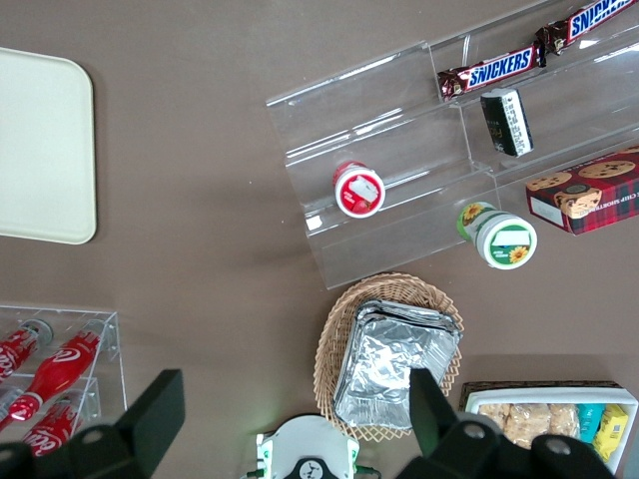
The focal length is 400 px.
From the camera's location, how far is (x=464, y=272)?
63.9 cm

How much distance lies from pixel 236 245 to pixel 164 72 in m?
0.26

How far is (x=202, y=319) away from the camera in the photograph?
647 millimetres

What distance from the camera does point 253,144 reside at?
56.6cm

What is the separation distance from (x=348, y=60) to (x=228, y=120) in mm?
184

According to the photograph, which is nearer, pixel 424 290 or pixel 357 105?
pixel 357 105

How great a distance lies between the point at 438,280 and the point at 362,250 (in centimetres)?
19.5

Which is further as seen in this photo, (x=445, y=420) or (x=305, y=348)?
(x=305, y=348)

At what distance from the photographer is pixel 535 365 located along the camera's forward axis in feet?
2.29

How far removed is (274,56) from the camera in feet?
1.74

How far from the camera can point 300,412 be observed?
0.71 m

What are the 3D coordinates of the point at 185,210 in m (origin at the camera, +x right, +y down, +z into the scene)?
(-0.209, -0.040, 0.590)

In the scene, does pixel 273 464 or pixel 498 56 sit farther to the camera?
pixel 273 464

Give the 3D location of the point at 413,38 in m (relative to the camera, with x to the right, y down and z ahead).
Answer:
(0.118, -0.265, 0.532)

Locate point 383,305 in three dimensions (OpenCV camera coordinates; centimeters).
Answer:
(8.7, 10.4, 59.1)

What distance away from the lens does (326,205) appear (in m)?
0.59

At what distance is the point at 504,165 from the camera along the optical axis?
0.52 metres

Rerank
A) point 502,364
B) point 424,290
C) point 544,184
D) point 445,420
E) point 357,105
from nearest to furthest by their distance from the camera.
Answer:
point 445,420
point 544,184
point 357,105
point 424,290
point 502,364

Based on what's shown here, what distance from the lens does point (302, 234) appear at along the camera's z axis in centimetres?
61.4

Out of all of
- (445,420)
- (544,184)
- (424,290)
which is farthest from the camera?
(424,290)

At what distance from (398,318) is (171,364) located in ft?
1.27

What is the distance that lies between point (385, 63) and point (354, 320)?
365 mm

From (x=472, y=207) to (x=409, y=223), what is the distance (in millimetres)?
93
